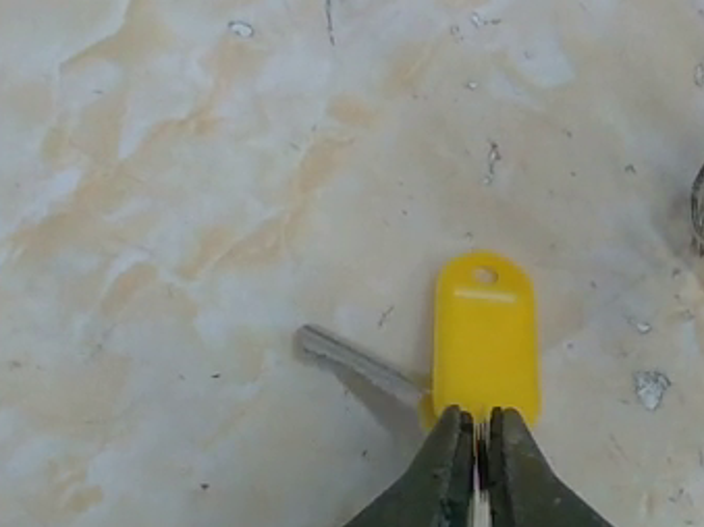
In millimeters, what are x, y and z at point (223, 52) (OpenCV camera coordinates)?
(-30, -50, 204)

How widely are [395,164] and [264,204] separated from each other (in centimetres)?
3.1

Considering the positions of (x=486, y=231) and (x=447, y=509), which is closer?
(x=447, y=509)

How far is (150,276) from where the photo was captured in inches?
7.24

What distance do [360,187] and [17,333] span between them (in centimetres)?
7.9

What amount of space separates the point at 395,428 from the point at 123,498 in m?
0.056

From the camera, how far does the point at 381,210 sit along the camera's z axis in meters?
0.189

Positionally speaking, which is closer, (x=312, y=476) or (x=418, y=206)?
(x=312, y=476)

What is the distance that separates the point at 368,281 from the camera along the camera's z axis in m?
0.183

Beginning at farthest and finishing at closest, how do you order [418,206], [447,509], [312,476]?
[418,206]
[312,476]
[447,509]

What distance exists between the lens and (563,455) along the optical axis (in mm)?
168

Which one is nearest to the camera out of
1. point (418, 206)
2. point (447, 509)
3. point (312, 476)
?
point (447, 509)

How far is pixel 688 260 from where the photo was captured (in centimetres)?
18.4

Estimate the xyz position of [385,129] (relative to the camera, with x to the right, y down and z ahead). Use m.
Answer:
(0.008, -0.032, 0.197)

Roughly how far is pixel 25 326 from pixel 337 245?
0.220 feet

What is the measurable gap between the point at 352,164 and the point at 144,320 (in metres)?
0.058

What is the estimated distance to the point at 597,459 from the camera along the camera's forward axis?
6.59 inches

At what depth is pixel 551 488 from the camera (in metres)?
0.100

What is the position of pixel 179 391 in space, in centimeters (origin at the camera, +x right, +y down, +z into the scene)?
(-3.5, 2.7, 17.5)

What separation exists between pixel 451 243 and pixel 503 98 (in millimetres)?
41

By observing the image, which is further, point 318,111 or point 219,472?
point 318,111

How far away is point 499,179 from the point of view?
19.2cm

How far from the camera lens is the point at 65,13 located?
8.20 inches
